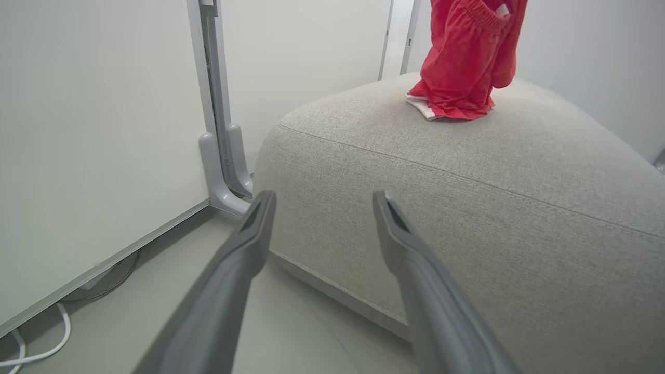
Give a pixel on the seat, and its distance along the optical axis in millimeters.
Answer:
(467,197), 255 millimeters

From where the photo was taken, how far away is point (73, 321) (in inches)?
16.27

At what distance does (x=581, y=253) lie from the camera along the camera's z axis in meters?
0.216

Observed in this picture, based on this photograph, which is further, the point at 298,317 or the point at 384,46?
the point at 384,46

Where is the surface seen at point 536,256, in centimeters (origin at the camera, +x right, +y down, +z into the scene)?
(19.0, 7.2, 23.0)

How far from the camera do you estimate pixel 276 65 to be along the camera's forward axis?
683 millimetres

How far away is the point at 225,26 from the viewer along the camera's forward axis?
515 mm

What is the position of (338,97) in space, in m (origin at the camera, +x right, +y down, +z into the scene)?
(0.010, -0.140, 0.436)

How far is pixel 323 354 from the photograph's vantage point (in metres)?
0.413

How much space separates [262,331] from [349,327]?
155 mm

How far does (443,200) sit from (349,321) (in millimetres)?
323

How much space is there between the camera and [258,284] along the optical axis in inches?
20.24

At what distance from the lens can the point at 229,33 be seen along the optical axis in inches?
20.85

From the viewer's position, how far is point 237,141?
0.637 m

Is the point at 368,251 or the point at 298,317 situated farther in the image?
the point at 298,317

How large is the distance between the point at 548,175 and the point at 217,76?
59.0 centimetres

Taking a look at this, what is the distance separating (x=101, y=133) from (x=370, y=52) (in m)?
1.107

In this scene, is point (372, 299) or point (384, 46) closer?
point (372, 299)
